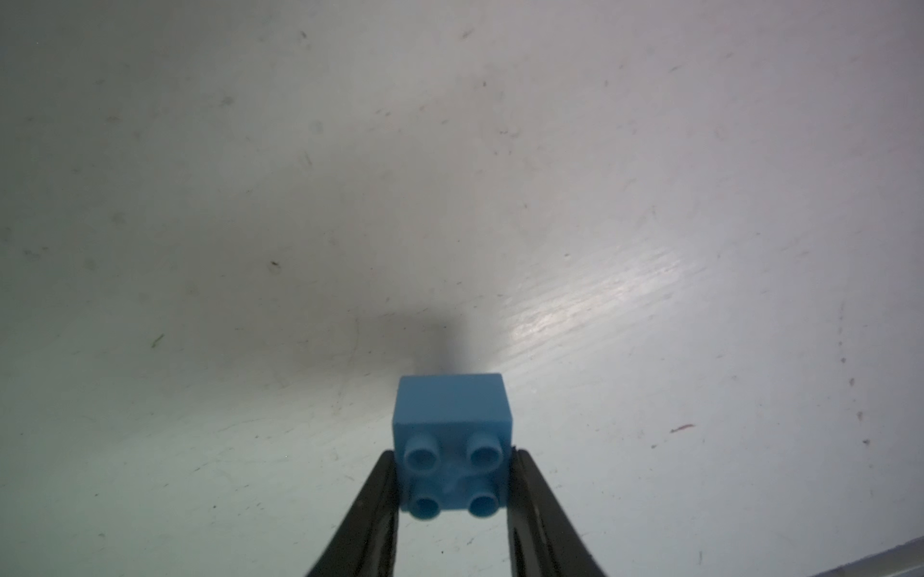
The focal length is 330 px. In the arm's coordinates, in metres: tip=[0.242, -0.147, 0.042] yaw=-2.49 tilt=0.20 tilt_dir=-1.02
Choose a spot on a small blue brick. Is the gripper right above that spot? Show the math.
Small blue brick: pixel (453, 429)
Where the gripper would land: (457, 467)
Offset right in the image ≈ -0.002 m
Offset up in the image ≈ 0.018 m
Image right, in the arm's axes = (cos(yaw), sin(yaw)) = (cos(-2.49), sin(-2.49)) = (-0.795, -0.606)
Image up, in the arm's axes = (-sin(yaw), cos(yaw)) = (0.606, -0.795)
Move = offset right * image right + offset up * image up = -0.002 * (-0.795, -0.606) + 0.018 * (0.606, -0.795) = (0.012, -0.013) m
Target = tip + move = (0.242, -0.147) + (0.012, -0.013) = (0.254, -0.160) m
Length of the move = sqrt(0.012^2 + (-0.013)^2) = 0.018 m
Lined up (within 0.02 m)? 0.018 < 0.02, so yes
